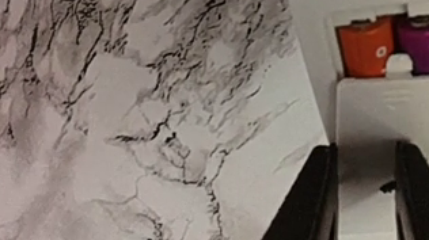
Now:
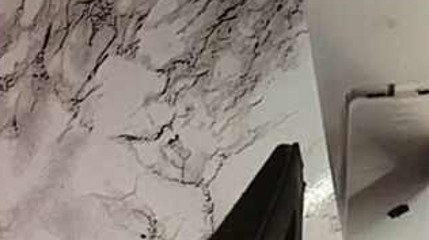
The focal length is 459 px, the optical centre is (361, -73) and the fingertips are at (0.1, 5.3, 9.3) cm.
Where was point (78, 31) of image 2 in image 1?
[64, 30]
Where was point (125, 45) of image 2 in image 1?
[113, 41]
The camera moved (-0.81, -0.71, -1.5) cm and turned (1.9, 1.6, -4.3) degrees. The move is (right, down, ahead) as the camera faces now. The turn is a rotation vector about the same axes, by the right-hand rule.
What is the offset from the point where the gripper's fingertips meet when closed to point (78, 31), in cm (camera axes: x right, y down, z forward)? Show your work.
Same point in image 1: (64, 30)
Lens distortion: too large to triangulate
Depth by eye ≈ 17.5 cm
Right of the camera ≈ -12.7 cm
Down from the camera ≈ 4.7 cm
From the fingertips = (right, down, depth) − fingertips = (-12.7, 4.7, 17.5) − (0.1, 5.3, 9.3) = (-12.8, -0.6, 8.2) cm
Between the fingers? no
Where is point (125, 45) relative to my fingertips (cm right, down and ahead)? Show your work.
Same point in image 1: (113, 41)
Lens distortion: too large to triangulate
Depth by eye ≈ 17.9 cm
Right of the camera ≈ -10.4 cm
Down from the camera ≈ 5.2 cm
From the fingertips = (right, down, depth) − fingertips = (-10.4, 5.2, 17.9) − (0.1, 5.3, 9.3) = (-10.5, -0.1, 8.6) cm
Between the fingers? no
